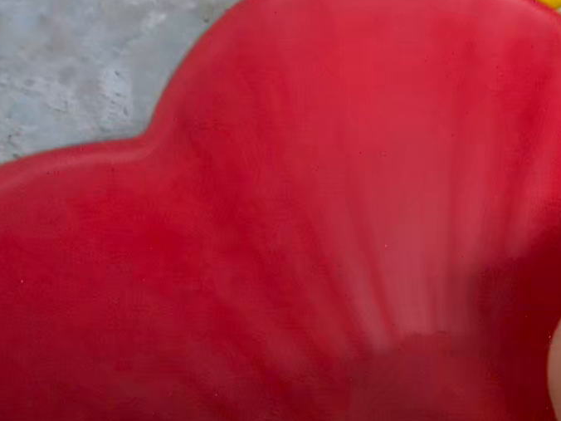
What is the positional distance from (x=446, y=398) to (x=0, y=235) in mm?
94

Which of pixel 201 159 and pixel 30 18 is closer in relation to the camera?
pixel 201 159

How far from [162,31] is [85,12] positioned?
1.9 cm

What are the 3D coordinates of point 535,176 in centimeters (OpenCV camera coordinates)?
(5.9, -0.8, 12.3)

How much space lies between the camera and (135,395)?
4.21 inches

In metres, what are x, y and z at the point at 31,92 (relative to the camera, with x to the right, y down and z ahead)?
(-0.057, -0.024, 0.160)

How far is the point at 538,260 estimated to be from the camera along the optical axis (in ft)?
0.423

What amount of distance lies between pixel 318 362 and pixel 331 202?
3.5 cm

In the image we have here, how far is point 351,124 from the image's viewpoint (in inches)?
4.51

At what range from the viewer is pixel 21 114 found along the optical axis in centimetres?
15.8

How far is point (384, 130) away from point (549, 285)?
57 millimetres

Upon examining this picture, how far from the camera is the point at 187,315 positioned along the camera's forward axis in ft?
0.360

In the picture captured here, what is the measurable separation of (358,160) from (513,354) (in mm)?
62

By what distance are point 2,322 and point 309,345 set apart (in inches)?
2.24

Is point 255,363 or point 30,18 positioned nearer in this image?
point 255,363

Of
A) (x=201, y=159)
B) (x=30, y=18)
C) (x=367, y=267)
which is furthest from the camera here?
(x=30, y=18)

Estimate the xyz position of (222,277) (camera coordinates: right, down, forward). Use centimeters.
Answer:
(-1.0, 1.3, 11.1)

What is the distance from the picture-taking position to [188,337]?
0.111m

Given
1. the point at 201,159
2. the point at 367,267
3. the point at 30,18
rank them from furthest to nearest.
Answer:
1. the point at 30,18
2. the point at 367,267
3. the point at 201,159

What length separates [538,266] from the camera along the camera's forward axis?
0.424ft

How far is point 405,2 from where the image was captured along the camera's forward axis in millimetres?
112

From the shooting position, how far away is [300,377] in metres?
0.124
